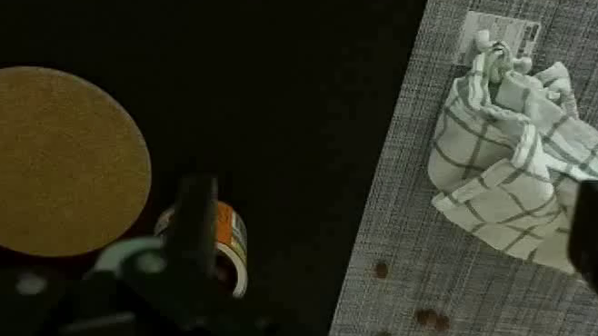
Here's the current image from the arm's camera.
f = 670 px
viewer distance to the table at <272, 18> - 50.1 centimeters
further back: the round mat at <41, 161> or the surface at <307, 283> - the surface at <307, 283>
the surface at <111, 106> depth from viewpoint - 52.6 centimeters
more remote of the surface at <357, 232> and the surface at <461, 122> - the surface at <357, 232>
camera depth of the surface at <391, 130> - 55.4 centimeters
